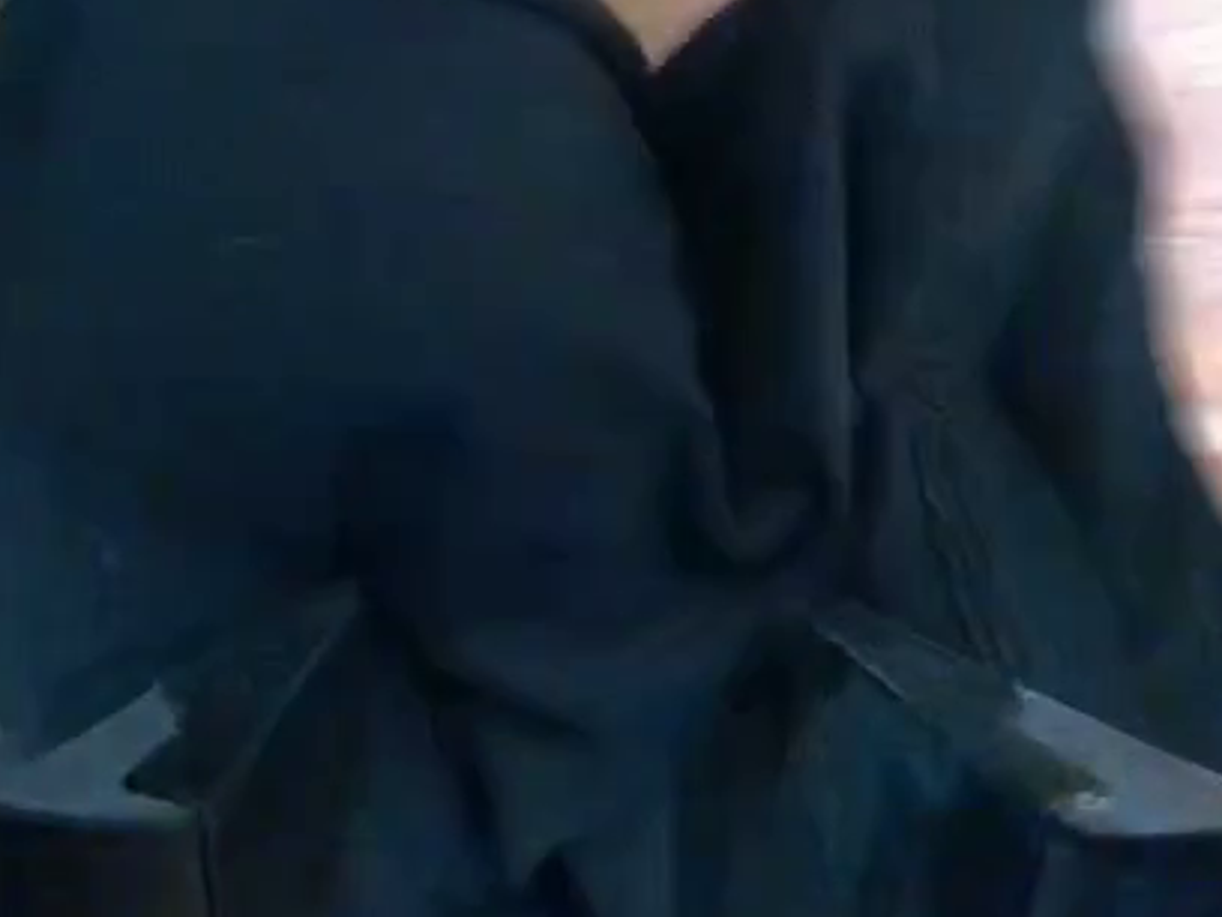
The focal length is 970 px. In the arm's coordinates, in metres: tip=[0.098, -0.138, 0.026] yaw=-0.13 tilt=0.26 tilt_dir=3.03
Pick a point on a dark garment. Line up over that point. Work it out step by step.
Dark garment: at (603, 352)
Where the gripper would land: (585, 573)
Gap right in the picture ≈ 0.001 m
Gap up in the picture ≈ 0.026 m
Picture right, in the arm's axes = (cos(yaw), sin(yaw)) = (cos(-0.13), sin(-0.13)) = (0.992, -0.130)
Picture up, in the arm's axes = (-sin(yaw), cos(yaw)) = (0.130, 0.992)
Move = gap right × picture right + gap up × picture up = 0.001 × (0.992, -0.130) + 0.026 × (0.130, 0.992) = (0.004, 0.026) m
New position = tip + move = (0.098, -0.138) + (0.004, 0.026) = (0.102, -0.112) m
Distance to move = √(0.004² + 0.026²) = 0.026 m
Lined up to begin with (within 0.02 m)? 0.026 ≥ 0.02, so no
